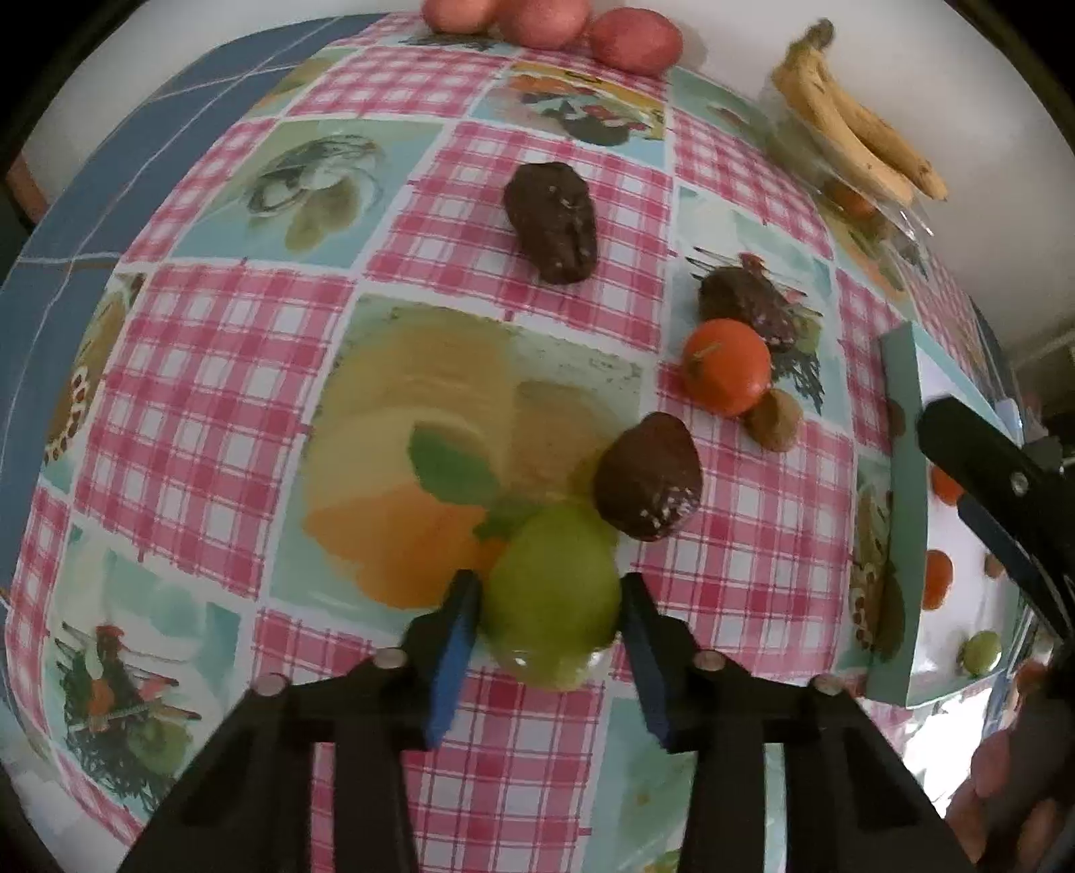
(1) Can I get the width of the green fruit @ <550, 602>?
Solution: 37 mm
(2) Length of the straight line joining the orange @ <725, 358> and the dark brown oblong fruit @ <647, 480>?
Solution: 54 mm
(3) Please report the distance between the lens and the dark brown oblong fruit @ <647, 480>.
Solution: 115 mm
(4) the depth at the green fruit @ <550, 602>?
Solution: 103 mm
